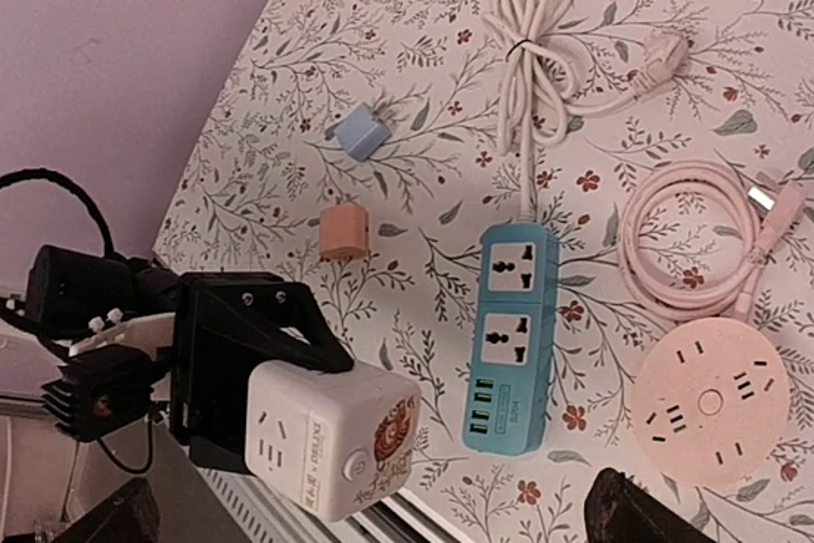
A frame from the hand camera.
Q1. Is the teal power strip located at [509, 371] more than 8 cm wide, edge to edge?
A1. No

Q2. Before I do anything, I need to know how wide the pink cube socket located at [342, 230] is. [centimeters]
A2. Approximately 4.3 cm

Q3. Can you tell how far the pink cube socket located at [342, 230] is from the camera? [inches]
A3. Approximately 17.6 in

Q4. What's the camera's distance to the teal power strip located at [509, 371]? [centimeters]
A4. Approximately 31.9 cm

